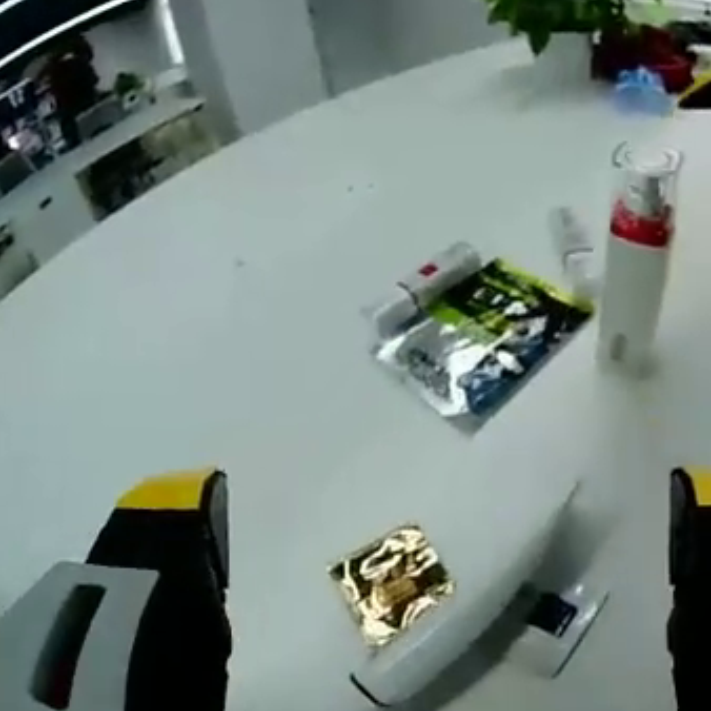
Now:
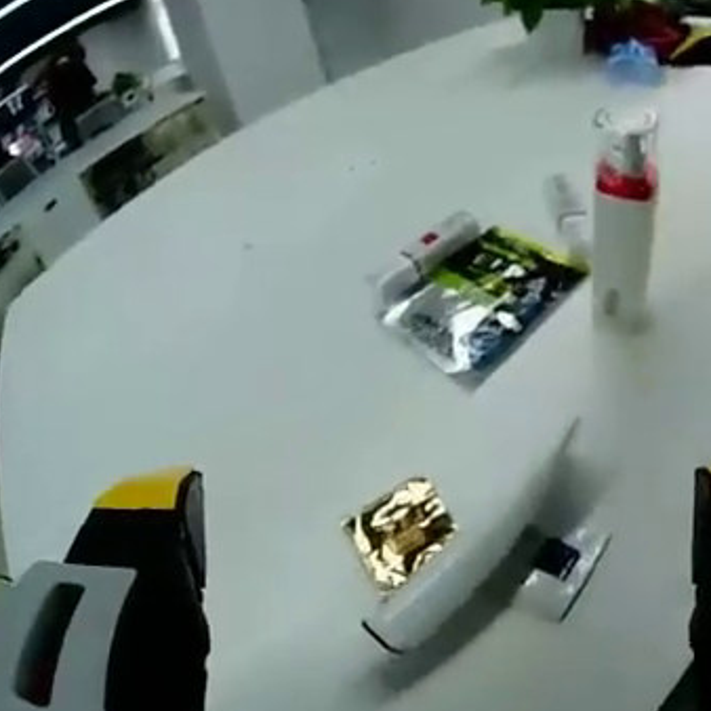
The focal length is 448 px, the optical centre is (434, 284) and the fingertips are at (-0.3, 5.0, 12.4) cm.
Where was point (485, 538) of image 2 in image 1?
[482, 595]
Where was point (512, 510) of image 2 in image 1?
[510, 567]
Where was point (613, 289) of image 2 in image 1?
[620, 333]
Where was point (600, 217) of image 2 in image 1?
[612, 261]
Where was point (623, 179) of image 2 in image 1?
[639, 223]
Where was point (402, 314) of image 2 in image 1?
[398, 349]
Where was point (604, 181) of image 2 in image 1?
[619, 224]
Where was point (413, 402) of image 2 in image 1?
[406, 445]
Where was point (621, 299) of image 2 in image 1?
[628, 344]
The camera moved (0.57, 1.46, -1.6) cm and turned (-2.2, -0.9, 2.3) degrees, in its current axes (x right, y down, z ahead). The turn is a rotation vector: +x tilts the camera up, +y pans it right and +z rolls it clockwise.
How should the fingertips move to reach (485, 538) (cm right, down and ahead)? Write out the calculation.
In image 1: (482, 595)
Lens distortion: too large to triangulate
Depth by eye ≈ 19.6 cm
Right of the camera ≈ 2.5 cm
Down from the camera ≈ 12.6 cm
Offset = (right, down, depth) - fingertips = (2.5, 12.6, 19.6) - (-0.3, 5.0, 12.4) = (2.8, 7.6, 7.2) cm
Between the fingers? no
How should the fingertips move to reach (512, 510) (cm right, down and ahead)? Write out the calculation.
In image 1: (510, 567)
Lens distortion: too large to triangulate
Depth by eye ≈ 20.6 cm
Right of the camera ≈ 3.9 cm
Down from the camera ≈ 11.5 cm
Offset = (right, down, depth) - fingertips = (3.9, 11.5, 20.6) - (-0.3, 5.0, 12.4) = (4.2, 6.5, 8.2) cm
Between the fingers? no
